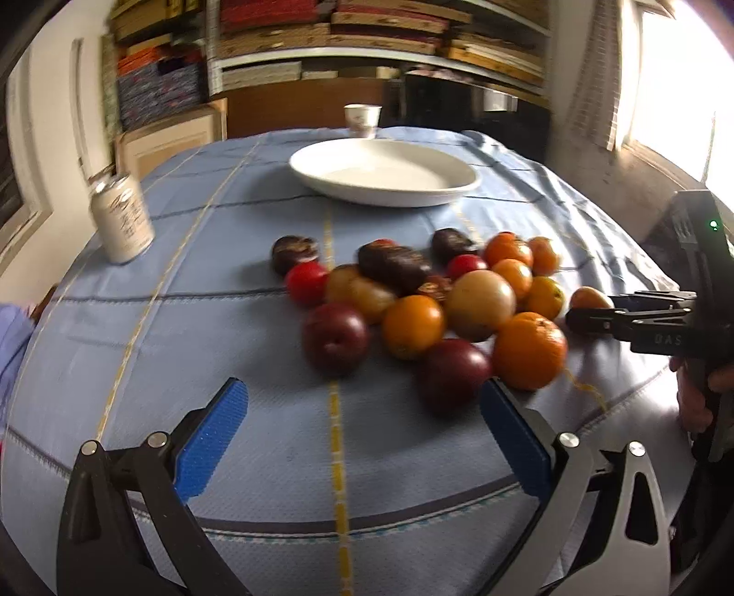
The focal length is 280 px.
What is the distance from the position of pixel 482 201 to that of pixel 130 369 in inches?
17.21

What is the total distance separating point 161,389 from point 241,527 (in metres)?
0.100

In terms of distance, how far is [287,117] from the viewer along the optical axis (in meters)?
1.123

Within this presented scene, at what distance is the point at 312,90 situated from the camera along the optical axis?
3.470ft

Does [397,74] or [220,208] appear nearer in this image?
[220,208]

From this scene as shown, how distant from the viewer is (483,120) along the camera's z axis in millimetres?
1173

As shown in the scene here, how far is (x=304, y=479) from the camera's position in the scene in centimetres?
11.1

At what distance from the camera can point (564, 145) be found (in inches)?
46.53

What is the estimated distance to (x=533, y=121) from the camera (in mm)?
1177

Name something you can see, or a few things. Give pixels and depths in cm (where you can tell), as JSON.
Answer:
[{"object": "drink can", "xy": [120, 219]}, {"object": "orange", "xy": [529, 350], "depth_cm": 13.0}, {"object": "dark plum", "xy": [452, 374], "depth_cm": 12.2}]

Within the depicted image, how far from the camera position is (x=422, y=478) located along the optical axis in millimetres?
110

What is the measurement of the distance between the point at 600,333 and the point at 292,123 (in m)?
1.434

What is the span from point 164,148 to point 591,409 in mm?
1633

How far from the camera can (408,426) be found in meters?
0.133

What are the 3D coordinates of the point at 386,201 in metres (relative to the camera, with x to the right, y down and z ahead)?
(0.024, -0.104, 0.277)

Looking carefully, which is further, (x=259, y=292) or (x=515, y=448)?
(x=259, y=292)

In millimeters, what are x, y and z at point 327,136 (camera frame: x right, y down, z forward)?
(-83, -391, 581)

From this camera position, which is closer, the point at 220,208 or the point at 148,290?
the point at 148,290
